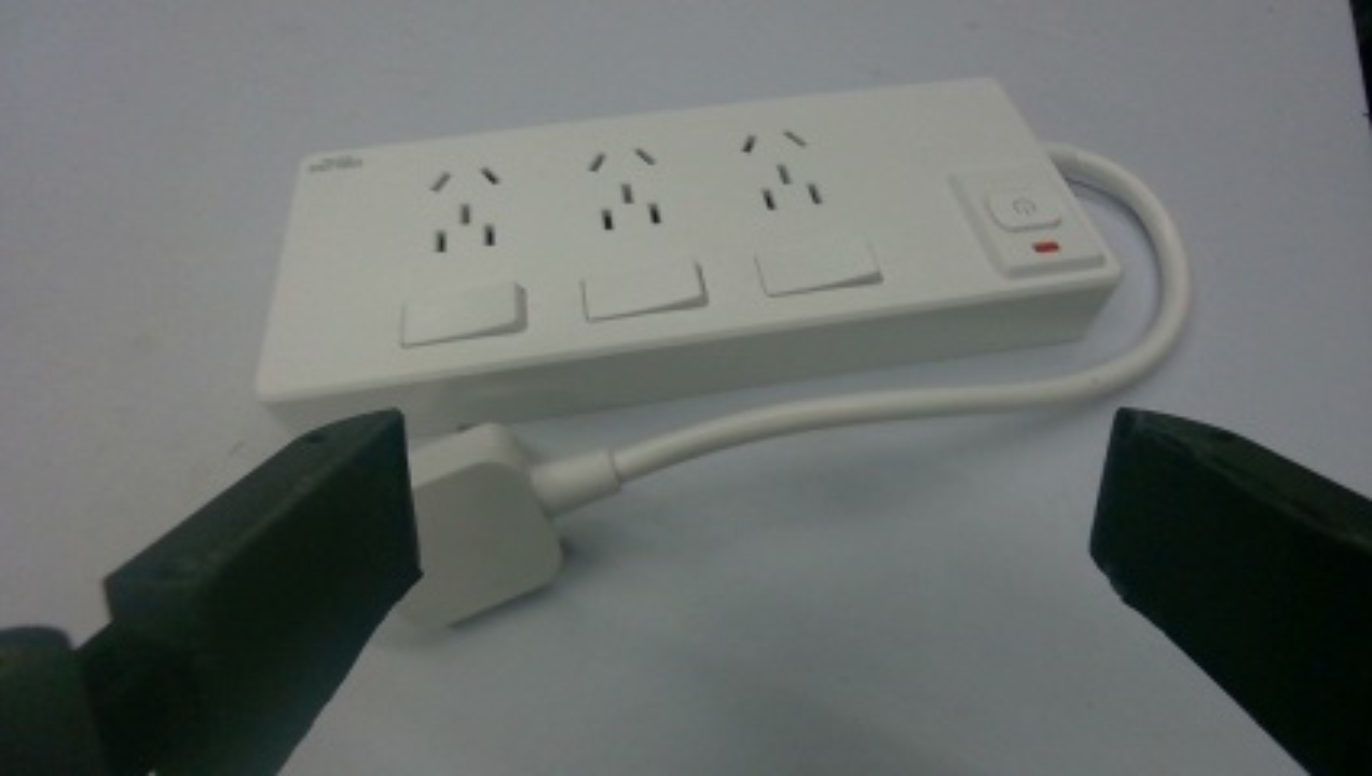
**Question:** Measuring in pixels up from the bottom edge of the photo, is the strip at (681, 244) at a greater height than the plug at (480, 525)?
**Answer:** Yes

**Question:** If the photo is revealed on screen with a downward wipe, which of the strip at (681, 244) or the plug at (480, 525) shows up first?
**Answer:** The strip

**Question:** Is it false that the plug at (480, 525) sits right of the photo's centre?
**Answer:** Yes

